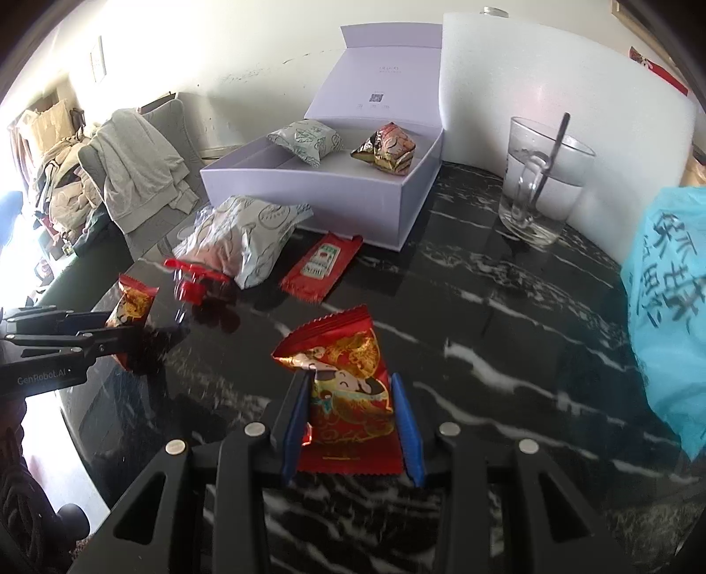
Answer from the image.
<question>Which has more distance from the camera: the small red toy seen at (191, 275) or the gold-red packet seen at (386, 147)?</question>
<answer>The gold-red packet is more distant.</answer>
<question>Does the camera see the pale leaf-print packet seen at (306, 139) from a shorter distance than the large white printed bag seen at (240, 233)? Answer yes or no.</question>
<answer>No</answer>
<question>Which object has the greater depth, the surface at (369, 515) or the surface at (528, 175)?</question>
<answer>The surface at (528, 175) lies farther out.</answer>
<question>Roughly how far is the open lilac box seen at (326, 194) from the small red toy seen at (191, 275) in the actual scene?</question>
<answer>roughly 4.9 inches</answer>
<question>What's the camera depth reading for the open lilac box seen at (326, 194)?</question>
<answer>Somewhere near 7.9 inches.</answer>
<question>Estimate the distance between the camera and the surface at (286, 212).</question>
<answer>Roughly 7.7 inches.</answer>
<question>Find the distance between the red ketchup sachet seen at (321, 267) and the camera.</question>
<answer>Looks like 7.8 inches.</answer>
